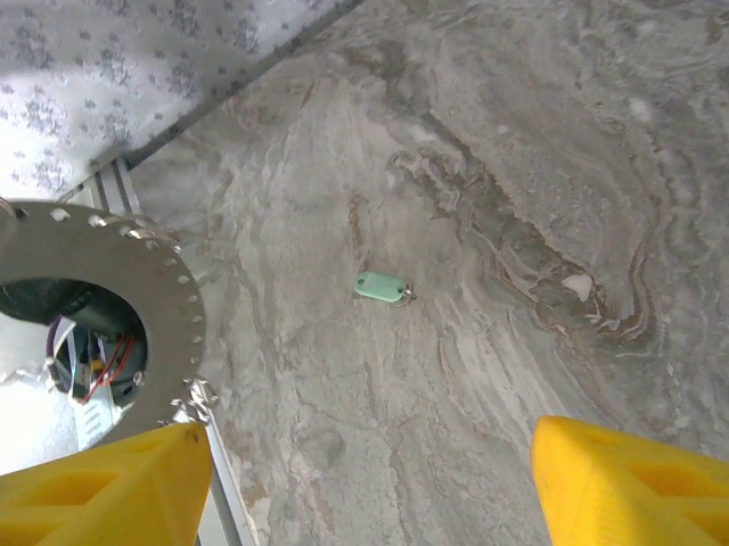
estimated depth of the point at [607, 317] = 30.0 centimeters
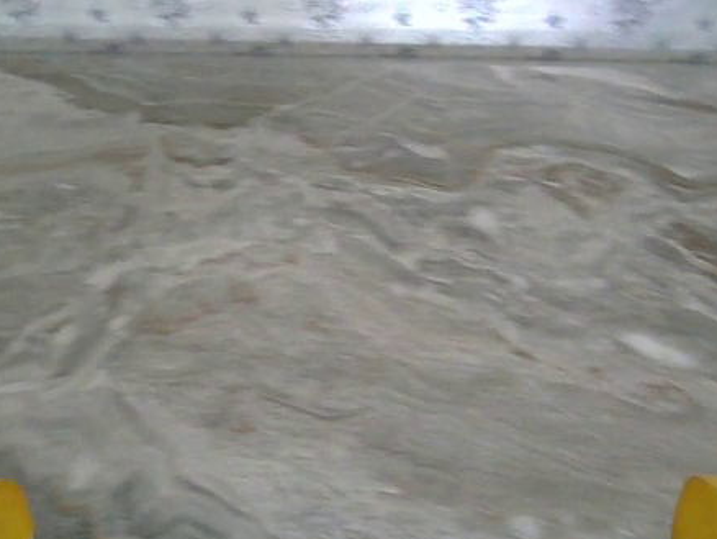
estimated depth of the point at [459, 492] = 25.5 centimeters
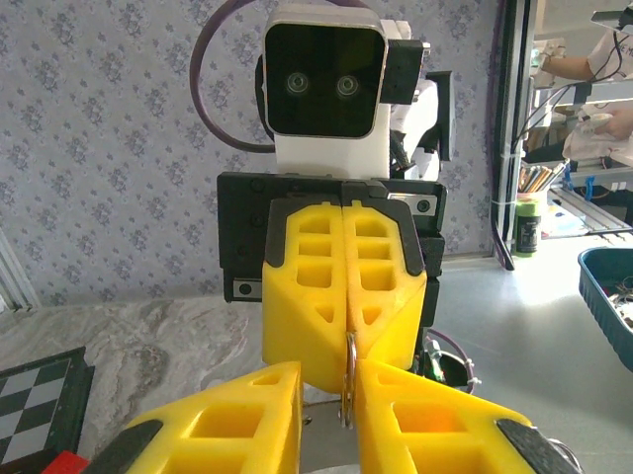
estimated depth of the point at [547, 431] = 42.5 centimeters
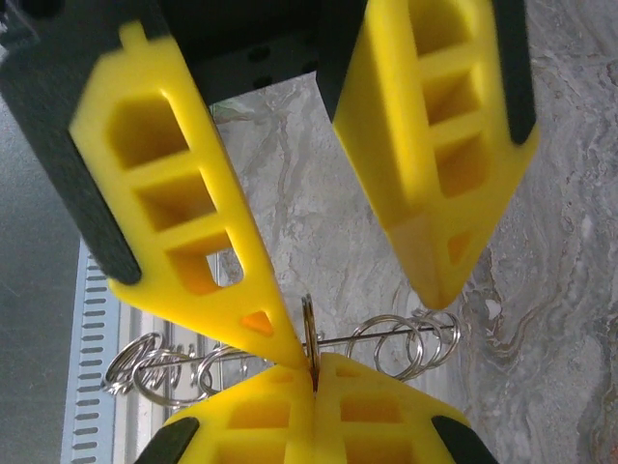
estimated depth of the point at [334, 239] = 40.6 centimeters
